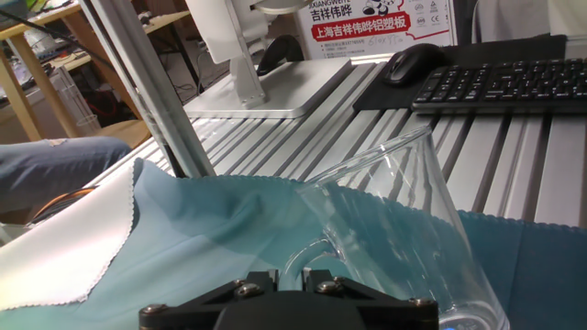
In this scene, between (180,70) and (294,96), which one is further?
(180,70)

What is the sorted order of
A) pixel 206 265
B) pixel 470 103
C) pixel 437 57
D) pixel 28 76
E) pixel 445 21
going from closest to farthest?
pixel 206 265, pixel 470 103, pixel 437 57, pixel 28 76, pixel 445 21

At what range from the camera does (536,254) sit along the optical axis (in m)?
0.31

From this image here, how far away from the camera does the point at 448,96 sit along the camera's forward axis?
0.51 metres

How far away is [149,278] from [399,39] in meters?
2.28

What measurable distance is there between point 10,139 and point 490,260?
186.6 centimetres

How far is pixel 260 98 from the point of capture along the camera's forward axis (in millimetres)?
689

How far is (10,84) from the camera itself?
1367 mm

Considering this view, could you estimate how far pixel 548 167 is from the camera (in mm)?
387

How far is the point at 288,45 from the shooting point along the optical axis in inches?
33.81

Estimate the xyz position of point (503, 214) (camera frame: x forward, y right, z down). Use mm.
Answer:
(355, 176, 45)

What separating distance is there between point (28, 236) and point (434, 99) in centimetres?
53.3

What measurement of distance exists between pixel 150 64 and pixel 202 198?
14.7 centimetres

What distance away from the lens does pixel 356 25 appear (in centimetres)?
249.7

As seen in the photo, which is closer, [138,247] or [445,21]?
[138,247]

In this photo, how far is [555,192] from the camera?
358 mm

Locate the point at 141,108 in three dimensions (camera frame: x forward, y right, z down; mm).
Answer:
(408, -152, -52)

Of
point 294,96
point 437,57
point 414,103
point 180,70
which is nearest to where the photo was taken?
point 414,103

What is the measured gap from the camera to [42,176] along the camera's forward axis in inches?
39.93

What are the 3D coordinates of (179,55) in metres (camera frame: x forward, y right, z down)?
(3.594, -1.013, -0.916)

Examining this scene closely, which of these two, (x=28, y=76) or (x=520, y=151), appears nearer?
(x=520, y=151)

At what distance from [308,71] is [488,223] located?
484 mm

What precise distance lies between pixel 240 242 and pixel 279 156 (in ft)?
0.54
